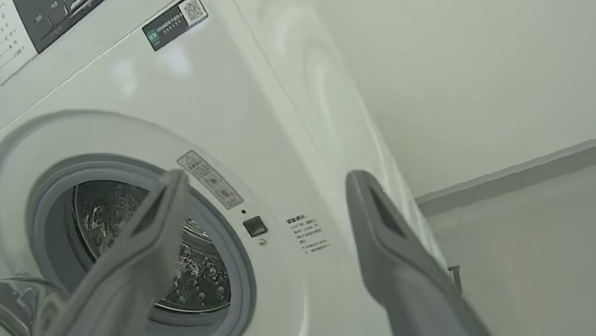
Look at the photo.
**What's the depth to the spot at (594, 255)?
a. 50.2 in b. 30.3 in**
b

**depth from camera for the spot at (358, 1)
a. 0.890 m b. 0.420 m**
a

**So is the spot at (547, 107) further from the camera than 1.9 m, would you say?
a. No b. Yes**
a

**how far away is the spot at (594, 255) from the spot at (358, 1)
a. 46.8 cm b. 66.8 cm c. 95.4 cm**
b

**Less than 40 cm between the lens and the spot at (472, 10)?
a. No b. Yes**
a

